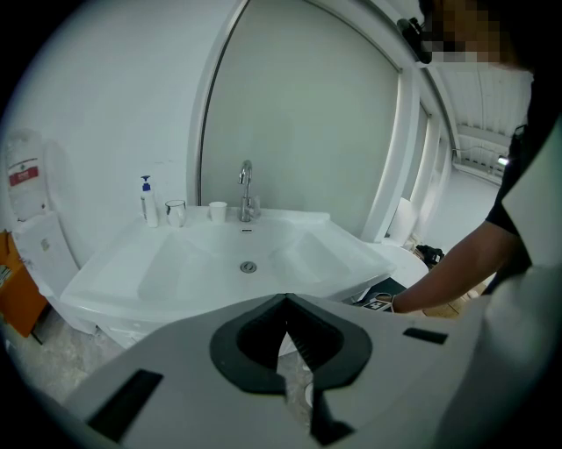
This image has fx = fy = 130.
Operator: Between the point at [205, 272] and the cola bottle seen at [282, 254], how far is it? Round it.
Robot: cola bottle not found
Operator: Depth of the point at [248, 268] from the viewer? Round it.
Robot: 52 cm
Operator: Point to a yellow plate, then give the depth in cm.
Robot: no yellow plate in this image
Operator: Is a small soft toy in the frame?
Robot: no
